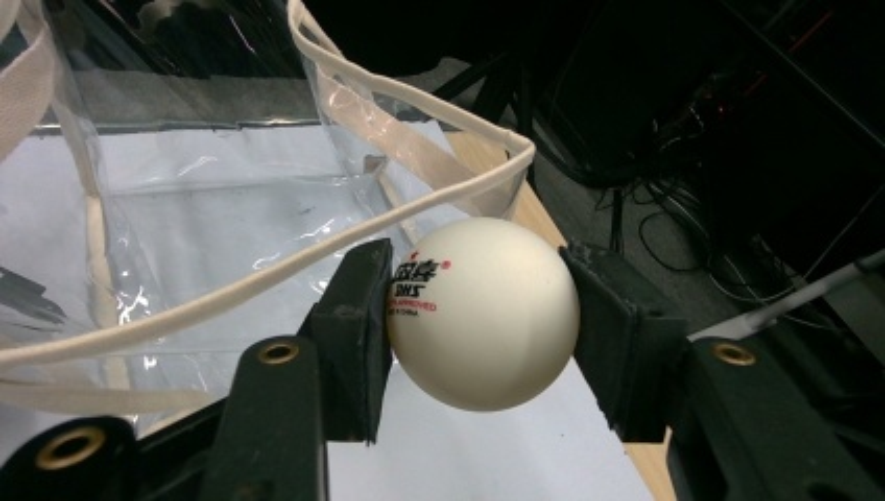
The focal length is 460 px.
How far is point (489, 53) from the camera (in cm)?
141.5
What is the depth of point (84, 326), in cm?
30.0
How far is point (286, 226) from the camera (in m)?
0.394
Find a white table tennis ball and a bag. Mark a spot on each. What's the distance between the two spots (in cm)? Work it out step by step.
White table tennis ball: pixel (483, 293), depth ≈ 8.1 cm
Bag: pixel (186, 218), depth ≈ 36.8 cm
Difference in the image plane ≈ 21.8 cm
Depth difference = 36.8 − 8.1 = 28.7 cm
Distance = √(difference in the image plane² + depth difference²) = √(21.8² + 28.7²) = 36.0 cm
